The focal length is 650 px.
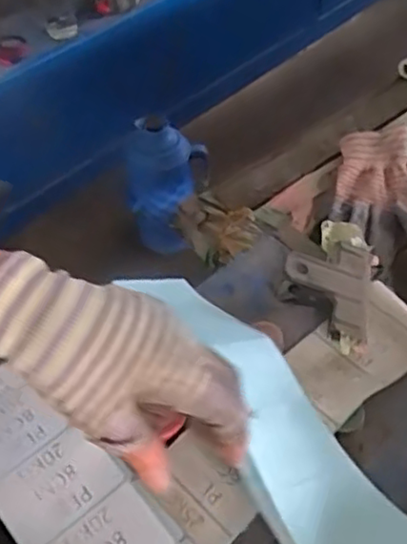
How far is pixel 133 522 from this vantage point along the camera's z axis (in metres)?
0.403

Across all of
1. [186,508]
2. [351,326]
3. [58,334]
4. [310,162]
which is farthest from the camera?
[310,162]

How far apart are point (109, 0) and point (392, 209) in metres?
1.200

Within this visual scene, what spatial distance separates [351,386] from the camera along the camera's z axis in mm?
460

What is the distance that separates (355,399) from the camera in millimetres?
449

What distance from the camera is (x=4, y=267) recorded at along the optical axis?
0.327m

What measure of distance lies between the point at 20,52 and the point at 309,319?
4.070ft

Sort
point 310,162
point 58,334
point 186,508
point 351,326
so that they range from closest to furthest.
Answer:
point 58,334 → point 186,508 → point 351,326 → point 310,162

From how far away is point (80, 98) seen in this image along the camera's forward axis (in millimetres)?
1611

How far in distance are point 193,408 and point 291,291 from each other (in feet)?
0.704

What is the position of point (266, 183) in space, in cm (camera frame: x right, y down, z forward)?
(7.9, -11.0, 80.4)

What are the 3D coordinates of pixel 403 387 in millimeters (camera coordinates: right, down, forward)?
(142, 81, 457)

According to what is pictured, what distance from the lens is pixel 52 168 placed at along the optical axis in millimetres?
1698

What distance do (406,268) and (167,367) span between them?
42.5cm

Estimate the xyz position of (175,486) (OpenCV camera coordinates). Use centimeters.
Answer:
(-1.7, 13.6, 41.9)

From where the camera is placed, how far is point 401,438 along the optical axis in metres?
0.433

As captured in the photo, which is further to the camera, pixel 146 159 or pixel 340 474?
pixel 146 159

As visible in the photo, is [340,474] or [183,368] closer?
[183,368]

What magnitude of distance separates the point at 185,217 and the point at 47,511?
0.413 metres

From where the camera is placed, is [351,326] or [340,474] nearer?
[340,474]

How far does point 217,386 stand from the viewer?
331 millimetres

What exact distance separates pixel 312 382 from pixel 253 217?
10.14 inches

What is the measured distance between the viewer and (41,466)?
420 mm
